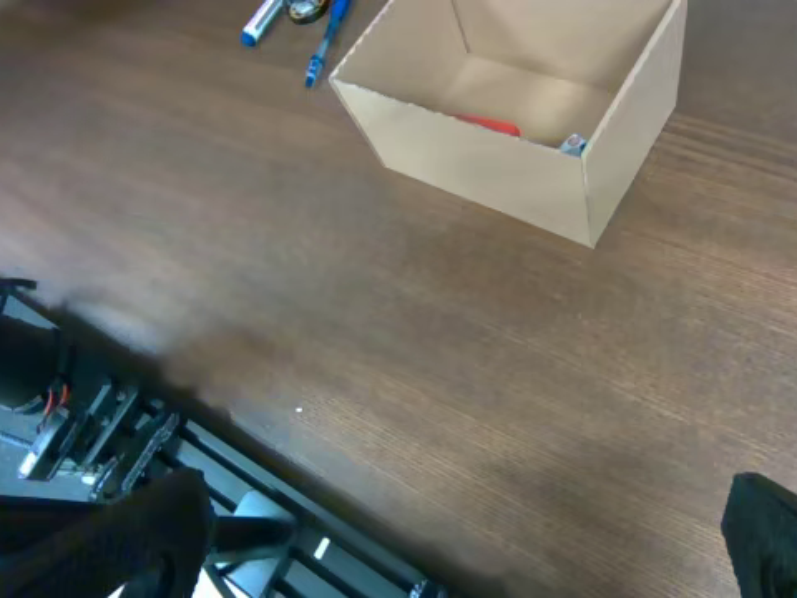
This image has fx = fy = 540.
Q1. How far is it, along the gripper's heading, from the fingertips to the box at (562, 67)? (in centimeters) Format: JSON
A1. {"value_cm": 39.9}

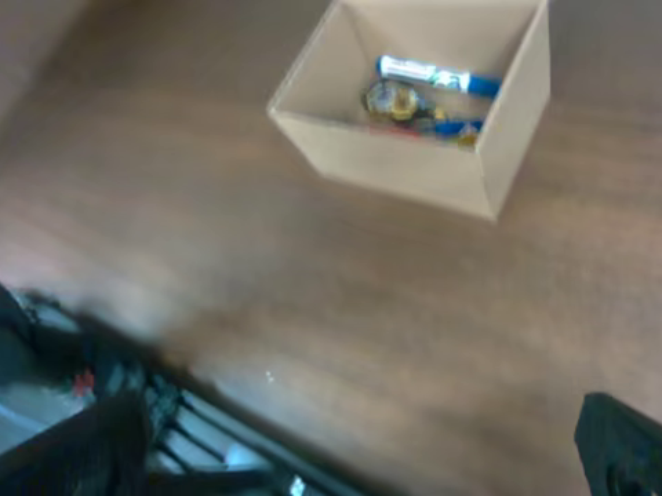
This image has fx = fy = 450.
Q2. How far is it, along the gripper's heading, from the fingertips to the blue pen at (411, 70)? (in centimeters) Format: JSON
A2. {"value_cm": 40.0}

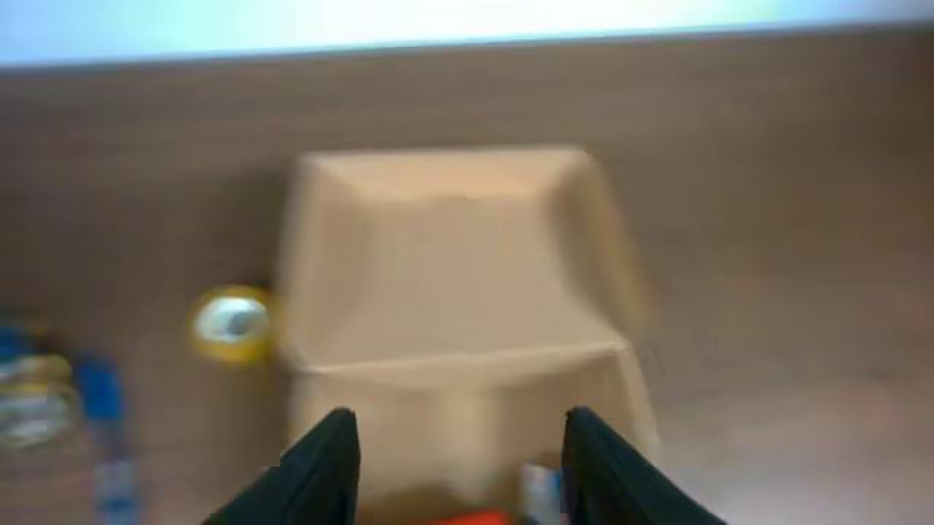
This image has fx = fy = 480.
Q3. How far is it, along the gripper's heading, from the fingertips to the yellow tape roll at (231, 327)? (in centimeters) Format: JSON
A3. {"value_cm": 22.7}

